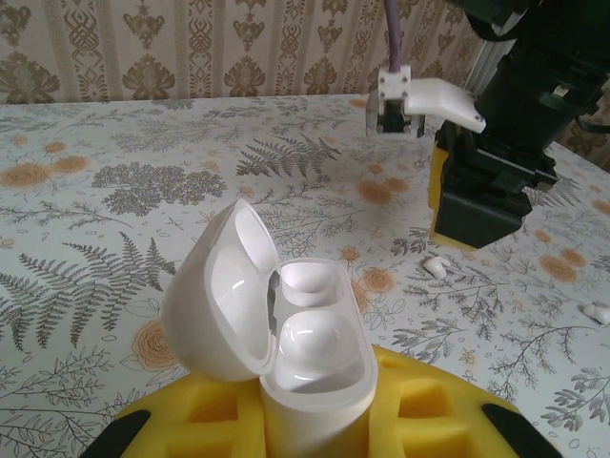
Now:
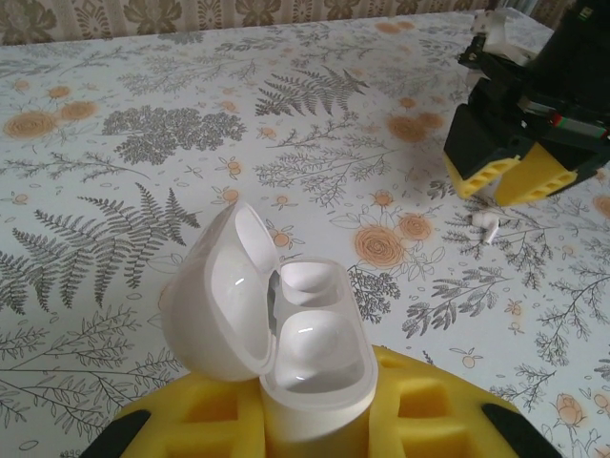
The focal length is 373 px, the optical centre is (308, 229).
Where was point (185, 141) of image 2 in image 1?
[169, 196]
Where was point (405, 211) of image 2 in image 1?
[370, 265]
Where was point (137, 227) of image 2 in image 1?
[118, 273]
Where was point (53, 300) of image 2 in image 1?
[29, 340]
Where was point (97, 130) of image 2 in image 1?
[87, 182]
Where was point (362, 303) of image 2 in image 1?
hidden
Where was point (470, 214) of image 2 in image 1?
[429, 269]
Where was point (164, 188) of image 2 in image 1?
[146, 237]
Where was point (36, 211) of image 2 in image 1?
[21, 255]
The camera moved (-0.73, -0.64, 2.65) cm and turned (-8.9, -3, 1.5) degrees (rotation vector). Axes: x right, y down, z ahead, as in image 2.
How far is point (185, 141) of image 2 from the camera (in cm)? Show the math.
In image 1: (169, 196)
Lens distortion: small
With the camera's turn undone = (169, 196) rotated by (8.9, 3, -1.5) degrees = (186, 141)
Parallax in x = 186 - 185 = 1 px, too small to triangulate
Estimated depth ≈ 34.7 cm
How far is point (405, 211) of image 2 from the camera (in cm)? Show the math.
In image 1: (370, 265)
Lens distortion: small
With the camera's turn undone = (370, 265) rotated by (8.9, 3, -1.5) degrees = (390, 205)
Parallax in x = 390 - 405 = -15 px
Pixels from centre = 390 - 308 = 82 px
Depth = (focal length * move right - pixels from centre * move ahead) / parallax = (373 * (-0.73) - 82 * 2.65) / (-15) = (-272.29 - 217.3) / (-15) = -489.59 / (-15) = 32.6 cm
